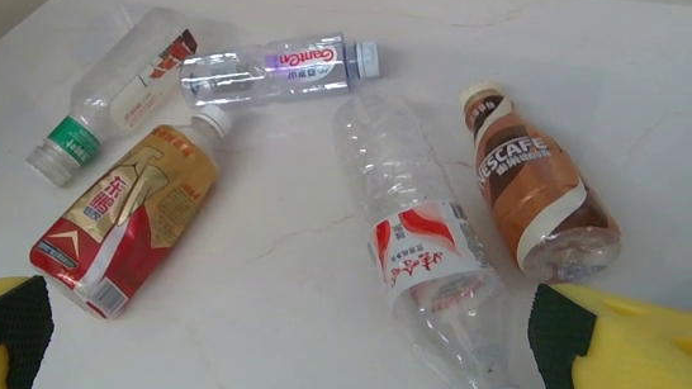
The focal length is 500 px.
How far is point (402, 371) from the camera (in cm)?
29.3
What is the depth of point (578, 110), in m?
0.387
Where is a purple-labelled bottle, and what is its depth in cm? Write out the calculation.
Pixel: (307, 67)
Opposite edges: (181, 85), (378, 57)
Size in pixels = sqrt((378 - 181)^2 + (85 - 57)^2) = 199 px
True size: about 17.9 cm
Depth = focal length * true size / size in pixels = 500 * 17.9 / 199 = 45.0 cm
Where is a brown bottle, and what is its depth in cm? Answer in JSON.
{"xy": [558, 229], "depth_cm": 26.5}
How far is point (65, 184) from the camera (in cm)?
47.0
